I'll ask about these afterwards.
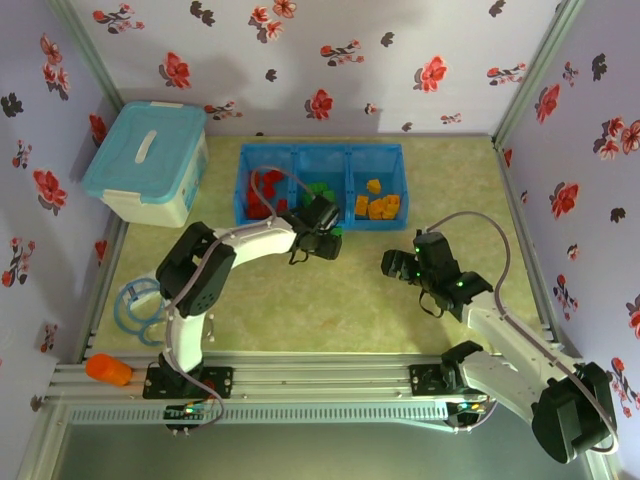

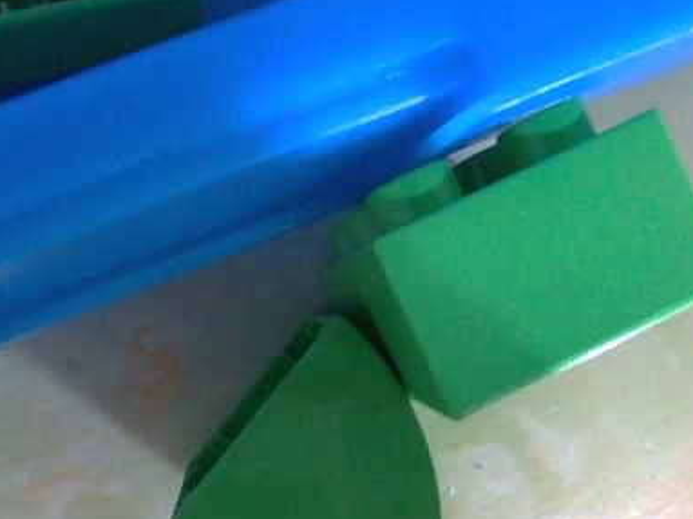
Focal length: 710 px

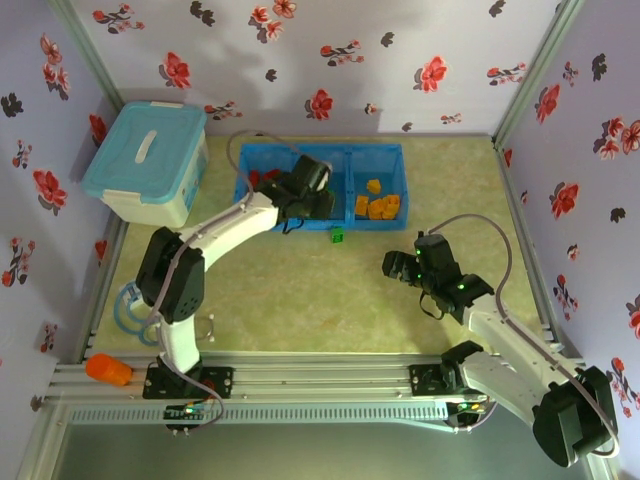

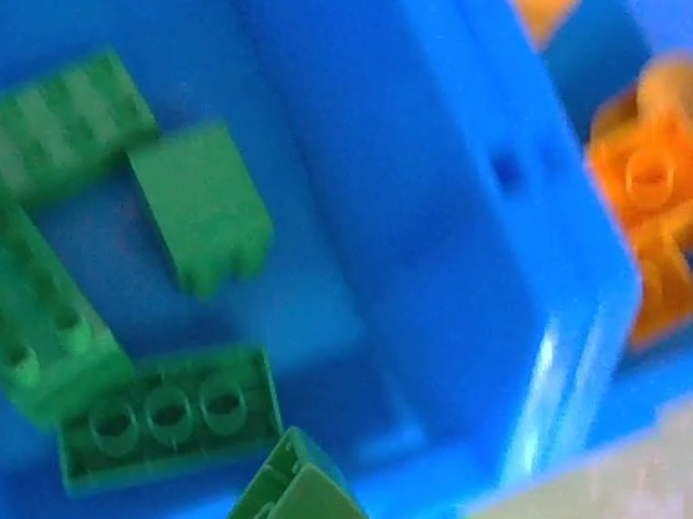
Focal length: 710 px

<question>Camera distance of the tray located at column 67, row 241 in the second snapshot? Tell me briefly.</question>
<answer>Close to 5.9 cm.</answer>
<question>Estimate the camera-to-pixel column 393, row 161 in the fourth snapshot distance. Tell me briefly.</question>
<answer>Its depth is about 18.4 cm.</answer>
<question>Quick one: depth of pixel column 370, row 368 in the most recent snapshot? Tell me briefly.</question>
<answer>It's roughly 24.0 cm from the lens.</answer>
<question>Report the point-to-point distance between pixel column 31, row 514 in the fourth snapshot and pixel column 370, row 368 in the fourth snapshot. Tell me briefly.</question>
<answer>That's roughly 11.7 cm.</answer>
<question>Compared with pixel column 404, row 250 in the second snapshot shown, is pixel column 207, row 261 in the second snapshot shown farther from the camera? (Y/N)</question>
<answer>Y.</answer>
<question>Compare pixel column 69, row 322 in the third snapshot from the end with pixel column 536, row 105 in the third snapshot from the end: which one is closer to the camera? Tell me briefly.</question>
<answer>Should be pixel column 536, row 105 in the third snapshot from the end.</answer>
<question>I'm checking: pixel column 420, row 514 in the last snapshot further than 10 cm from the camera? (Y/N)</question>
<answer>Y.</answer>
